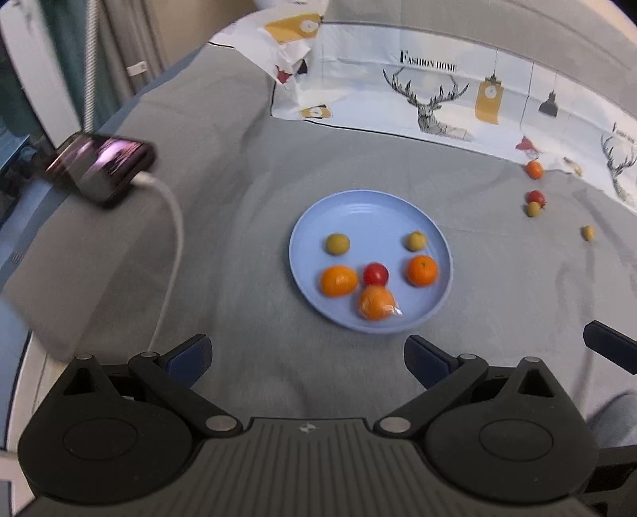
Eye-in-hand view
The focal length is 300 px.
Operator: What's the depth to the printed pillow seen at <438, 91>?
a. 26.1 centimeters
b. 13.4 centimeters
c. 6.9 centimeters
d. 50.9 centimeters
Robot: d
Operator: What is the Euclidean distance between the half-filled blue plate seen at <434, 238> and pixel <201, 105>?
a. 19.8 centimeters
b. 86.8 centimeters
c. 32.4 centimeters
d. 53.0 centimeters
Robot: c
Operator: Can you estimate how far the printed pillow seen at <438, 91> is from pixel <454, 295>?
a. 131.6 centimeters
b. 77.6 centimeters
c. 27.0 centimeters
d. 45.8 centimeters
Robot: d
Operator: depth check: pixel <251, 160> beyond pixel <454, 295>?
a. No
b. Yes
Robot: b
